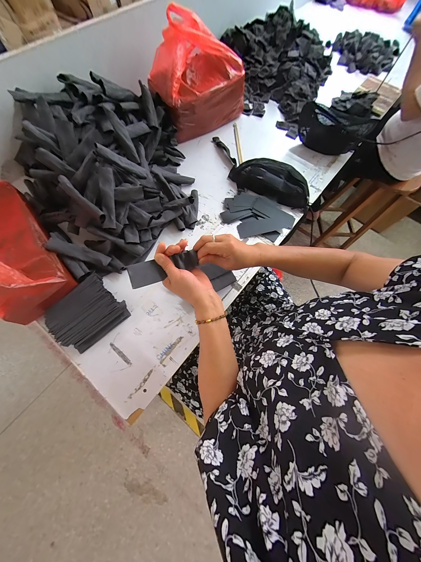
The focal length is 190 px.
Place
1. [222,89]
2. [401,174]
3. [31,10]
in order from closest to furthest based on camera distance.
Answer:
[222,89], [401,174], [31,10]

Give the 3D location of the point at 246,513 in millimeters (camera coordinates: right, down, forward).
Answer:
(34, 215, 172)

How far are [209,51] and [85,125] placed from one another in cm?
48.7

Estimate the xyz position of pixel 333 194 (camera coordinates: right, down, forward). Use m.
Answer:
(0.885, -0.619, 1.332)

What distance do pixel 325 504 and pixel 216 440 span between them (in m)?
0.130

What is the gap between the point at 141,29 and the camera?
681 mm

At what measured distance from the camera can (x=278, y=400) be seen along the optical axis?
217 millimetres

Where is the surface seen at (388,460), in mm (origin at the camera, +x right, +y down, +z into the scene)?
(127, 127, 132)

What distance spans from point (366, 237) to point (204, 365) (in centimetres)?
182.1

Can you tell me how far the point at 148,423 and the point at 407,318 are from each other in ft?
4.292

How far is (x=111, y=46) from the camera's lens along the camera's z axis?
69.7 centimetres

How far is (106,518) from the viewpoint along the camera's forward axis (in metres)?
0.950

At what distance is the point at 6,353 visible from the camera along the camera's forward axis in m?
1.179

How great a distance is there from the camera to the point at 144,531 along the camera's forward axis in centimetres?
92.3

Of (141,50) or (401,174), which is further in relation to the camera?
(401,174)

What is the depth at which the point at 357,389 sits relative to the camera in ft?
0.576

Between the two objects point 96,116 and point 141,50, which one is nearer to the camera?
point 96,116

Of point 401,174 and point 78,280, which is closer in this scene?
point 78,280

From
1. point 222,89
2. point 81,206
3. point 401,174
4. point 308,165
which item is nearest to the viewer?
point 81,206

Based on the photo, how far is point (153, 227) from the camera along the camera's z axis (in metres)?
0.573

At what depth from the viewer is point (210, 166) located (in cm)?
74.0

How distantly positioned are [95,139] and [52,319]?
488 mm

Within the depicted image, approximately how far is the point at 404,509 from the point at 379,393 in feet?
0.229
